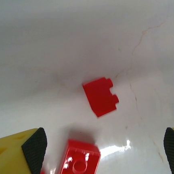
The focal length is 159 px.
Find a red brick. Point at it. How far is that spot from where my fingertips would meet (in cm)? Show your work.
Where the fingertips would meet: pixel (104, 135), depth: about 9.4 cm
Red brick: pixel (79, 158), depth: about 14.5 cm
Forward = object depth - fingertip depth = 14.5 - 9.4 = 5.1 cm
Right of the fingertips: about -2.2 cm
Down from the fingertips: about 4.0 cm
Distance = sqrt(forward^2 + right^2 + down^2) = sqrt(5.1^2 + (-2.2)^2 + 4.0^2) = 6.8 cm
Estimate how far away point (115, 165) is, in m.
0.176
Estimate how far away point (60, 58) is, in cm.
16.4
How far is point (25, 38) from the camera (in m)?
0.157
